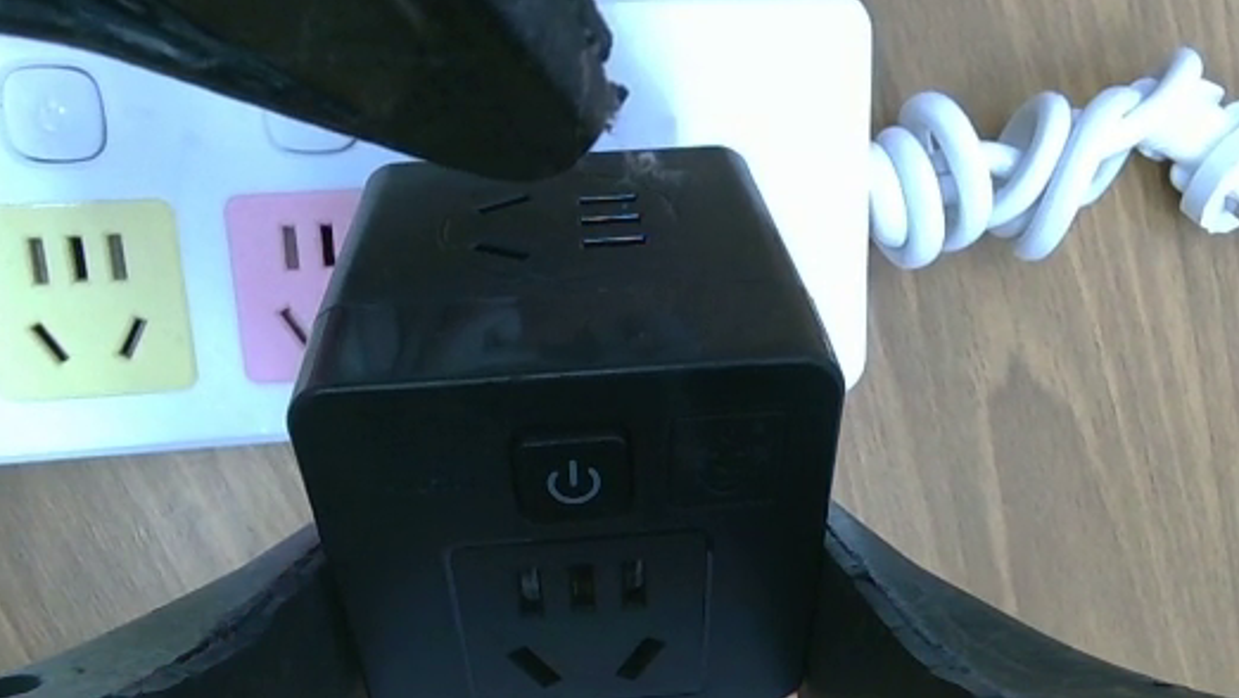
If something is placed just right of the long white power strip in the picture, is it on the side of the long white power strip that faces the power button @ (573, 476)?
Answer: yes
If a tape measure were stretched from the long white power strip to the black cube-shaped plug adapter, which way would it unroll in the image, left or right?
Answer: right
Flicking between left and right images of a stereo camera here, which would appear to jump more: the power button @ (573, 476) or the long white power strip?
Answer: the power button
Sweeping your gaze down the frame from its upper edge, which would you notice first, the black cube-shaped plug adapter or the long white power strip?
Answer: the long white power strip
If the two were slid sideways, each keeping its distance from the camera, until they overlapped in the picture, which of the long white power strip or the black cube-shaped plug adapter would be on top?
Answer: the black cube-shaped plug adapter
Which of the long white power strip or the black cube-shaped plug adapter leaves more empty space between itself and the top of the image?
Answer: the black cube-shaped plug adapter
